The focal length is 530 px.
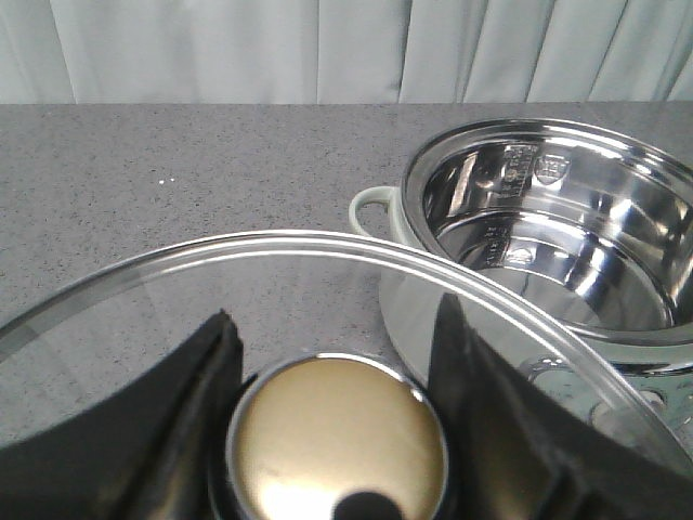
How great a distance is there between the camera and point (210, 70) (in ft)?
2.30

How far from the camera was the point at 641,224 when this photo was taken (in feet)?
1.41

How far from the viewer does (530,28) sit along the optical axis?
0.71 meters

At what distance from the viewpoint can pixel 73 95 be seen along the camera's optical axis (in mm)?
699

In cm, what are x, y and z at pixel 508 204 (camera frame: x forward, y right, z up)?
(47.1, 14.2, 2.8)

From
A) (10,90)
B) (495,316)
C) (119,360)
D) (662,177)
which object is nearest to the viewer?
(495,316)

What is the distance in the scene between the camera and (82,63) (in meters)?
0.67

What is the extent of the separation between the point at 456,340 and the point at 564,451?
0.04 m

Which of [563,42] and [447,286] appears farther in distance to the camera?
[563,42]

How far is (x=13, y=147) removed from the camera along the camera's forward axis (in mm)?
625

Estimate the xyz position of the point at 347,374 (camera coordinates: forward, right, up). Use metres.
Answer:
(0.105, 0.000, -0.027)

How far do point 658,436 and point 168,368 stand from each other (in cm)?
13.0

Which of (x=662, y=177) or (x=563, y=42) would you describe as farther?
(x=563, y=42)

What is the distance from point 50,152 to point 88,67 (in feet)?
0.42

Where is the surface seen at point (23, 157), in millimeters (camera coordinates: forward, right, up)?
(611, -370, 89)

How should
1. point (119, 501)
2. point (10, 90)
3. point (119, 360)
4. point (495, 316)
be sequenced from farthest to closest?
1. point (10, 90)
2. point (119, 360)
3. point (495, 316)
4. point (119, 501)

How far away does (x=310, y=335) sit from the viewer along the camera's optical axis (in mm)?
433

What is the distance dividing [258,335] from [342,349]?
0.33 meters

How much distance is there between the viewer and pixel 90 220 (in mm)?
534

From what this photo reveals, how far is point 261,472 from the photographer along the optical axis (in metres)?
0.09

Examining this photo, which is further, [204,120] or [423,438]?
[204,120]

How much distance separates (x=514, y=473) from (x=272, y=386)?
0.149 ft

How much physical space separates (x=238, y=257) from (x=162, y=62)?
57.6cm
